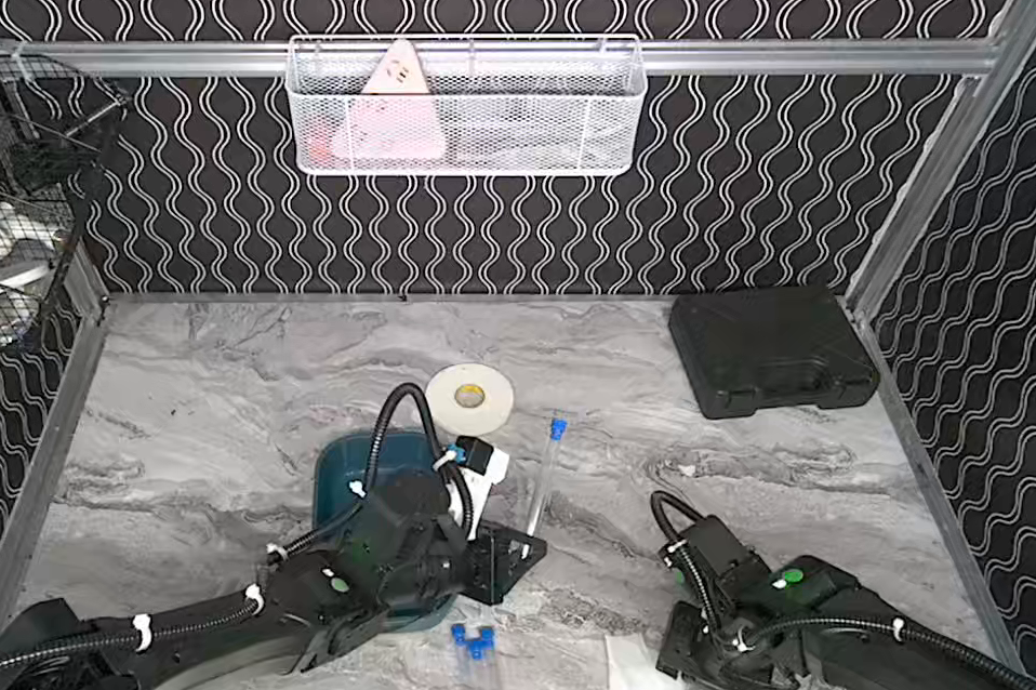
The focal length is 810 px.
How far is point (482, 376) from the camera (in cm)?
113.0
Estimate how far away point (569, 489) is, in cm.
103.0
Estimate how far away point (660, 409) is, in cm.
111.2
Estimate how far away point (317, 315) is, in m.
1.210
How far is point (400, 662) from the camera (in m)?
0.888
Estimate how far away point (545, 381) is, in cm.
114.0
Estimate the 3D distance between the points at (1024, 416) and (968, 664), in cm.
54.1
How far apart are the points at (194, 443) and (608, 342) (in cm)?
59.9
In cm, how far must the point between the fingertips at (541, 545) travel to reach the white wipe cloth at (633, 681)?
18.8
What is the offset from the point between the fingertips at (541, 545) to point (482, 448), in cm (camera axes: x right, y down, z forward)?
-6.1, -10.2, -5.1
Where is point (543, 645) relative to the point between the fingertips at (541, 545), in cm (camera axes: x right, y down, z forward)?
1.5, 13.0, 9.3
